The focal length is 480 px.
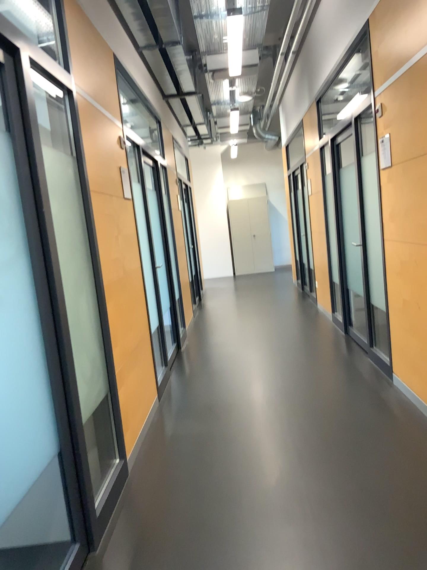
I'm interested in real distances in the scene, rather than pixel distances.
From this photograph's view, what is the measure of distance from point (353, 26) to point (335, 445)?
3228 mm

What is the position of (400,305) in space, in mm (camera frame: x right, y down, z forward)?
(1290, 151, 3301)

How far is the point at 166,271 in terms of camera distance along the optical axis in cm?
458

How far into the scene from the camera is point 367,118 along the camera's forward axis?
3742 mm

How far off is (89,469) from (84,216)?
1.23 metres

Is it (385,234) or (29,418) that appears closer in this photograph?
(29,418)

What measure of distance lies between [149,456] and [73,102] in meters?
2.03

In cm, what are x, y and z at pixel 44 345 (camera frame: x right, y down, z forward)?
(-66, 24, 185)

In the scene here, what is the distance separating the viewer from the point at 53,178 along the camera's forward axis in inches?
88.3

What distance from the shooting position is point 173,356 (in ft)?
15.3

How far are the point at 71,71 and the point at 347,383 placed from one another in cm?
288

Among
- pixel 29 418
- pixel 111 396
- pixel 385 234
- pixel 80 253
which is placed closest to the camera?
pixel 29 418

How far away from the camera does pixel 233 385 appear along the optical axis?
12.9 feet

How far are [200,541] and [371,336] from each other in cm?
300

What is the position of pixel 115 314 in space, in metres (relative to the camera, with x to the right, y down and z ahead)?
(-0.58, 0.18, 2.79)

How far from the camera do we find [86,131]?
2555 millimetres

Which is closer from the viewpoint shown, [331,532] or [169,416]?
[331,532]

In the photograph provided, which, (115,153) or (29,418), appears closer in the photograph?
(29,418)

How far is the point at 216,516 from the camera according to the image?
7.16 feet

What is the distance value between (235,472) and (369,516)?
0.74 m

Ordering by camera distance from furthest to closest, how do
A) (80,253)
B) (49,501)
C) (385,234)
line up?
(385,234)
(80,253)
(49,501)

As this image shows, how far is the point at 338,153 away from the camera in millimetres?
4578

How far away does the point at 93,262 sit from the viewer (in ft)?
8.25
